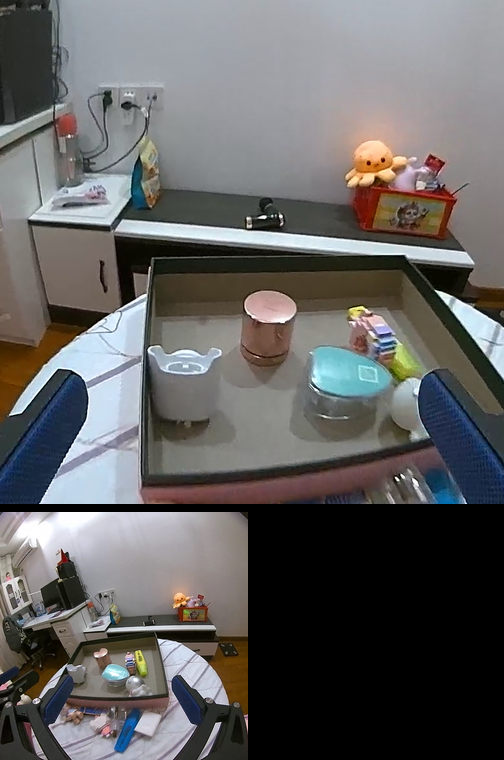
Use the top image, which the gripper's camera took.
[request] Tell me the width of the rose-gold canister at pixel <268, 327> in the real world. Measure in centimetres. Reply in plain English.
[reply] The real width of the rose-gold canister at pixel <268, 327> is roughly 4.4 cm.
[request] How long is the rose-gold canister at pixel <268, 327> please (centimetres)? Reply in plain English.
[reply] The object referred to as the rose-gold canister at pixel <268, 327> is roughly 6.8 cm long.
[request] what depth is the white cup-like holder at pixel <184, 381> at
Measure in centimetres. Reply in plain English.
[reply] As far as I can tell, the white cup-like holder at pixel <184, 381> is 27.0 cm from the camera.
